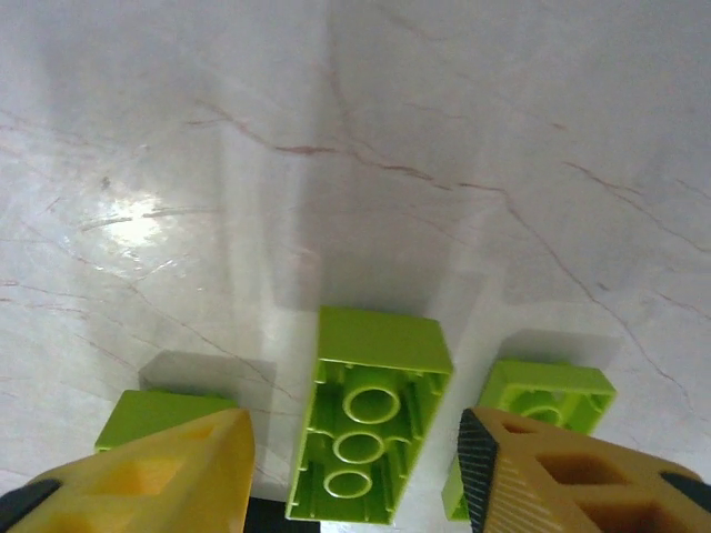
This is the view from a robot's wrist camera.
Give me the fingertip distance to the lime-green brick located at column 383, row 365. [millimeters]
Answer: 15 millimeters.
